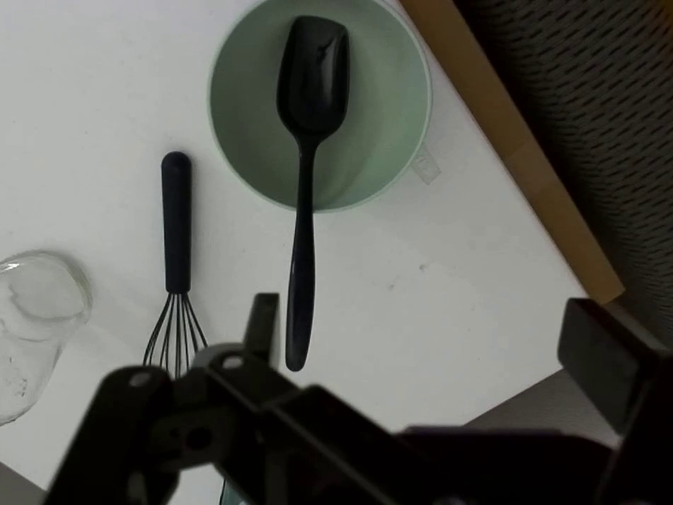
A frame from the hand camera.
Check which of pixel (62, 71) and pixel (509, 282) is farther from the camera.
pixel (509, 282)
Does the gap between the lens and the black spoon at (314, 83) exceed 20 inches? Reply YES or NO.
NO
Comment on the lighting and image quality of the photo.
The lighting is rather dim and soft, and the image is a little grainy but clear enough to make out the main objects.
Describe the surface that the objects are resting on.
The objects are on a plain white tabletop with a few small marks.
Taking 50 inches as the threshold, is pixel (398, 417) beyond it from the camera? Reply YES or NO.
NO
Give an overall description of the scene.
A black spoon-like utensil rests across a pale green bowl on a white table, with a black-handled whisk and a clear glass container to the left. Dark gripper parts fill much of the bottom of the view. A brown strip and a dark textured surface are at the upper right.
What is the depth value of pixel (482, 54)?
17.5 inches
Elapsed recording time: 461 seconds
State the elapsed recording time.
461 seconds
